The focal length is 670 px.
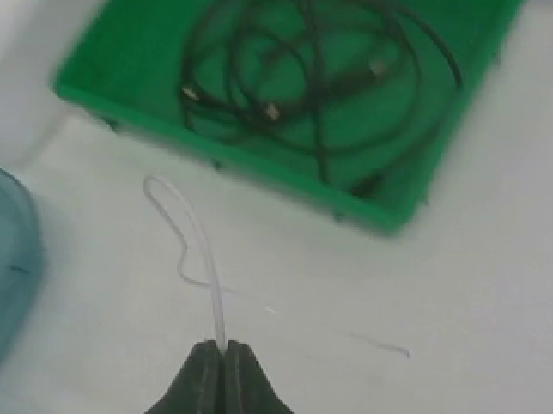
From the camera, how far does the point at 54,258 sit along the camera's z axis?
62.9 centimetres

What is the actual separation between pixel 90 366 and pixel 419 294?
0.952 ft

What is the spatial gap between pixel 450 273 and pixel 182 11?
401 mm

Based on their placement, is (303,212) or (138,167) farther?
(138,167)

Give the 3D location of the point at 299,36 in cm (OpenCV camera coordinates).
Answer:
(2.1, -16.5, 68.6)

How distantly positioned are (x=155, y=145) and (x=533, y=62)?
354 millimetres

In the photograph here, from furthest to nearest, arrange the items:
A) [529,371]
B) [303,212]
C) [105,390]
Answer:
[303,212] > [105,390] > [529,371]

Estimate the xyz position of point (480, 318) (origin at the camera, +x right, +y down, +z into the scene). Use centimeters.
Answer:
(15.9, 8.8, 53.2)

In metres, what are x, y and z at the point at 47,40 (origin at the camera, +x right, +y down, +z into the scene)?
(-0.215, -0.155, 0.631)

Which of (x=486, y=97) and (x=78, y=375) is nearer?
(x=78, y=375)

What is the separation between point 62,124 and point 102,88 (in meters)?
0.056

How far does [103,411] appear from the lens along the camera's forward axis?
1.807 ft

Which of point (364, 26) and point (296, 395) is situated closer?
point (296, 395)

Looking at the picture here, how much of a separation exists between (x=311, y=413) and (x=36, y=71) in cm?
40.5

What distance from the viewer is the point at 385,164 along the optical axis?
0.604m

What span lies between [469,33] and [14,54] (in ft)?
1.343

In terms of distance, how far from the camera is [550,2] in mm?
644

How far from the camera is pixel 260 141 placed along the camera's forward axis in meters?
0.640

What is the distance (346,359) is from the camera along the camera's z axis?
1.756 ft

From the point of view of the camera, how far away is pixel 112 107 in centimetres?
62.5

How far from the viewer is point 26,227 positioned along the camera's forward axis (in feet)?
1.807

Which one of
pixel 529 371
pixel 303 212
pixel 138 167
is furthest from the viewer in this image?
pixel 138 167

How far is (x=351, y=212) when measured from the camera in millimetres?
529
